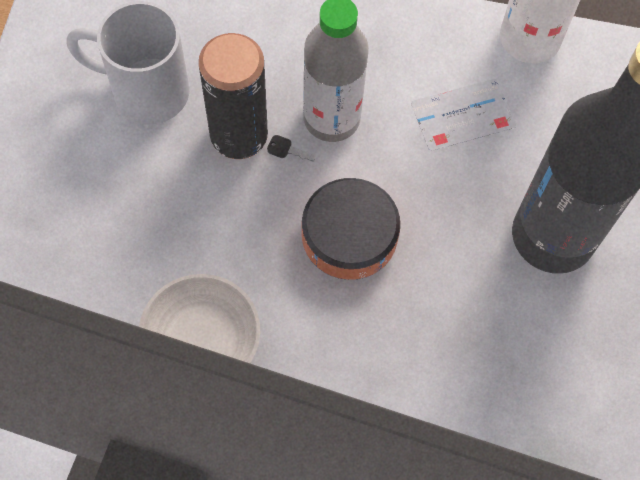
Quick sanity check: the mug at <138, 48> more than 540 mm out from the camera? yes
Can you tell me which is farther away, the spot at <483, 14> or the bottle at <334, 72>? the spot at <483, 14>
is the spot at <589, 32> more distant from the lens than the spot at <0, 18> no
How far is the can at <350, 228> from me, looking through this camera? No need to be exact. 929 mm
I need the actual distance from the bottle at <334, 72> to the can at <350, 228>, not the on-screen one. No need to be exact. 134 mm
Find the distance between the spot at <635, 137> and the camera. No need to be exact. 752 mm
Measure the spot at <0, 18> to the spot at <212, 307>, straight line. No need to be exact. 1265 mm
